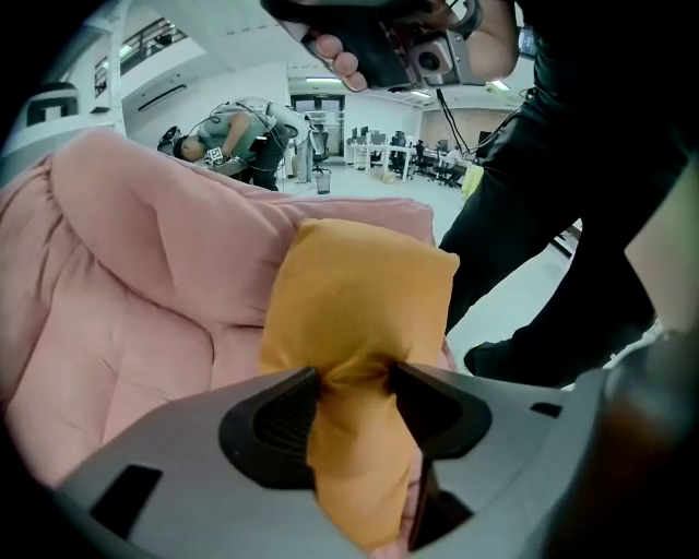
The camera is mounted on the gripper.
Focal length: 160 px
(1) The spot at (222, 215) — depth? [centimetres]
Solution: about 17.2 cm
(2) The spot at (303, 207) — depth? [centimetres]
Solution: about 19.3 cm
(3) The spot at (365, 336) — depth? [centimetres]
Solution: about 8.9 cm
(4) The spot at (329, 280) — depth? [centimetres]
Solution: about 9.7 cm
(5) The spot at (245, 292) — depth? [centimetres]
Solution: about 19.1 cm
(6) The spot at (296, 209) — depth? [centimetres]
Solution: about 19.0 cm
